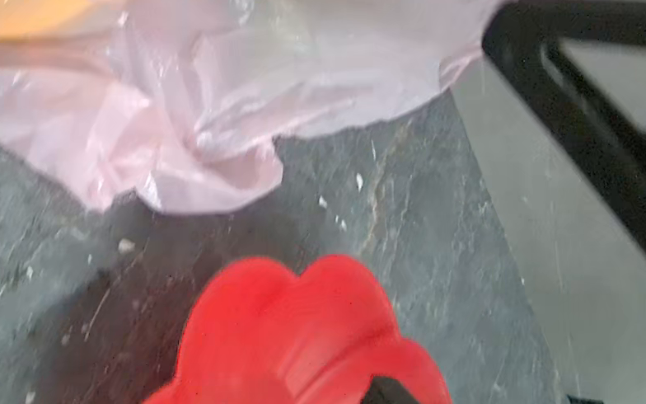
Question: Q: distance between point column 277, row 291 and the red flower-shaped dish seen at column 227, row 354?
1: 42mm
2: 19mm
Answer: 1: 42mm

Question: Is point column 588, row 125 nearer the camera than the red flower-shaped dish seen at column 227, row 354 is?
1: Yes
2: No
Answer: 1: Yes

Question: Depth estimate for point column 351, row 379, please.
1: 218mm
2: 362mm
Answer: 2: 362mm

Question: How far apart, point to point, are point column 602, row 319 and point column 588, row 125?
1: 1134mm
2: 536mm
Answer: 2: 536mm

Question: Report the depth value at point column 384, row 264.
1: 784mm
2: 1378mm
3: 2424mm
4: 446mm
Answer: 4: 446mm

Question: By how much does the camera's distance to point column 277, row 291 exceed its distance to point column 59, row 138?
1: 93mm
2: 18mm
3: 53mm
4: 31mm
Answer: 1: 93mm

Question: Estimate how far from the lens point column 602, row 319 is.
1: 649mm
2: 2338mm
3: 342mm
4: 1232mm
Answer: 1: 649mm

